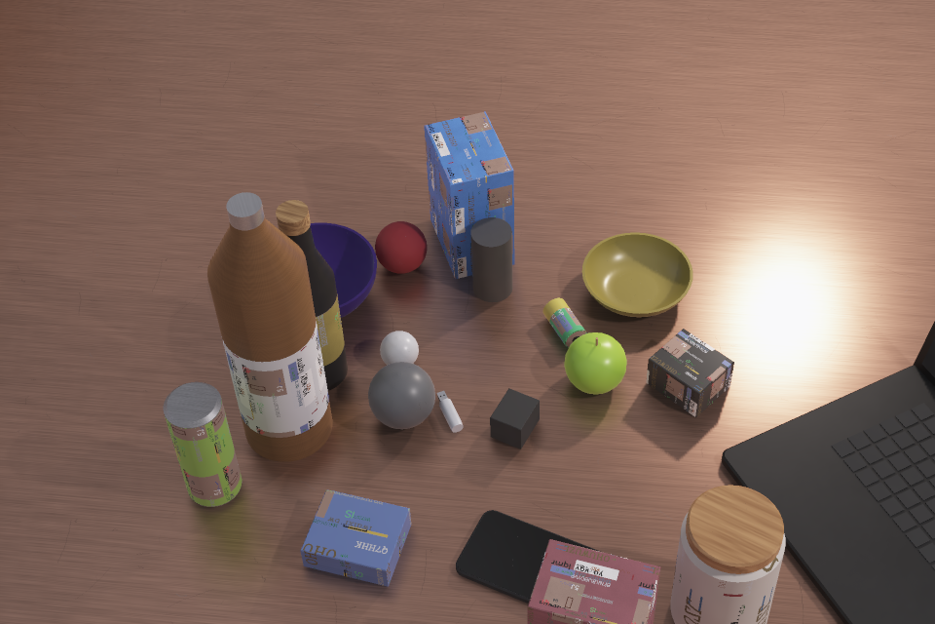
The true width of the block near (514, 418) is 0.04 metres.
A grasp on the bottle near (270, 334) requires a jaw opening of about 0.09 metres.
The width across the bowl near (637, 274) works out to 0.12 metres.
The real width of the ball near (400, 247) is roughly 0.06 metres.
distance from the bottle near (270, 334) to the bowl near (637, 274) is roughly 0.46 metres
